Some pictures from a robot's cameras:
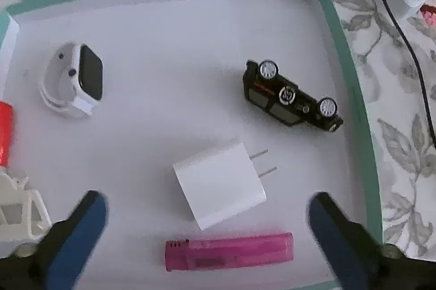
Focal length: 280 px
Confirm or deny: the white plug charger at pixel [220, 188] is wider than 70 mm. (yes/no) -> No.
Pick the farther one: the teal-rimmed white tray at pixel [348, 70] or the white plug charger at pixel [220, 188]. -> teal-rimmed white tray
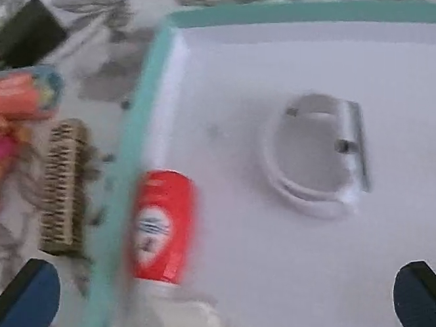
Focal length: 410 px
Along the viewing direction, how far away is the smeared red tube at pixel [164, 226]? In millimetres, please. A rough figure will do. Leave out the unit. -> 179
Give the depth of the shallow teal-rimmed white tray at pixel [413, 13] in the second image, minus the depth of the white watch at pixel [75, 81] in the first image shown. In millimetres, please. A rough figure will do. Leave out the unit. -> 32
